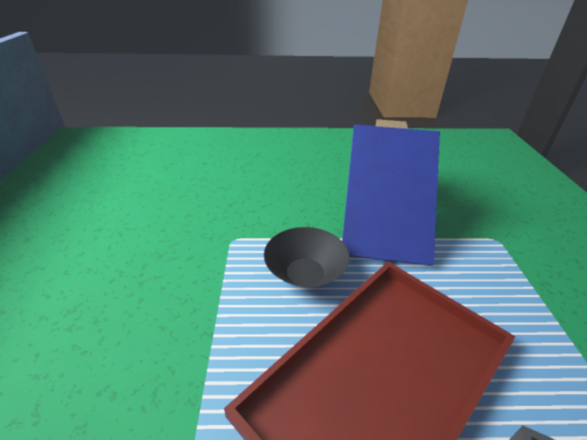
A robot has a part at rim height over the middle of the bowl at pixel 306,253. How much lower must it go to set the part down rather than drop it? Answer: 0.04 meters
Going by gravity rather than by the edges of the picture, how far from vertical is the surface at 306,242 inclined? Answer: 43 deg
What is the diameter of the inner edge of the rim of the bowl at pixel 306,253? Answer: 0.12 meters
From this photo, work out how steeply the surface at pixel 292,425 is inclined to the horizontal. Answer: 0 deg
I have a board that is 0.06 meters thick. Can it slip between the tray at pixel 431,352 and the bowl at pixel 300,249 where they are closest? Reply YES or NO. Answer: NO
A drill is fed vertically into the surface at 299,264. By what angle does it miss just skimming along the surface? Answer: 89 deg
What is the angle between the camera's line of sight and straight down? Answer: 52 deg
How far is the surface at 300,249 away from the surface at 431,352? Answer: 0.22 meters
